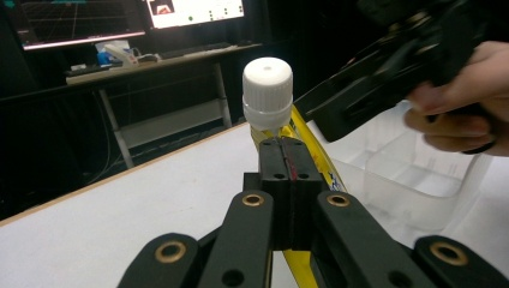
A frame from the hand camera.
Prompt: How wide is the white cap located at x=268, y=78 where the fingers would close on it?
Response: 0.022m

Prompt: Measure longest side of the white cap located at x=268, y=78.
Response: 0.033m

